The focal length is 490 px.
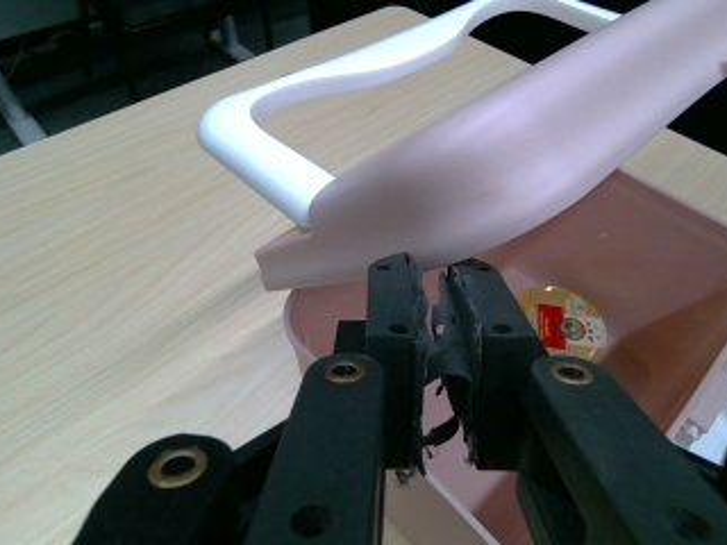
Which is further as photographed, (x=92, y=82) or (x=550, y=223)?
(x=92, y=82)

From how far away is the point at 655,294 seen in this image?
0.308m

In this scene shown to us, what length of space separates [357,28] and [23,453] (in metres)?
0.614

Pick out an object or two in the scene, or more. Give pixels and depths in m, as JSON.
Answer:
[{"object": "disc", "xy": [560, 325], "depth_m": 0.335}]

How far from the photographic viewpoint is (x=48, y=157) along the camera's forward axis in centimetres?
49.6

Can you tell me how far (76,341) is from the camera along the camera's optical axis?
362mm

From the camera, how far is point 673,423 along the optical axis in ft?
0.625

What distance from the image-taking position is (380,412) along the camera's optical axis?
64 millimetres

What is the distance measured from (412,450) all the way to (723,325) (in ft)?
0.830

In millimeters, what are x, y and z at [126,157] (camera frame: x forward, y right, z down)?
(495, -232, -113)

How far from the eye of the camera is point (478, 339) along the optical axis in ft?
0.259

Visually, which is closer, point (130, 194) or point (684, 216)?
point (684, 216)

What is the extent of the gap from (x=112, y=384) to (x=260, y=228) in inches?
6.59

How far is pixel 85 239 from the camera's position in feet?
1.396

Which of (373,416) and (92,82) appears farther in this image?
(92,82)

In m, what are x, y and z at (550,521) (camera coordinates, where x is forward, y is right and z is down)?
(0.068, 0.027, 0.035)

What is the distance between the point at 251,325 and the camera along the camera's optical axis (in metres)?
0.370

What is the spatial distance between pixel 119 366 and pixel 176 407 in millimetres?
55
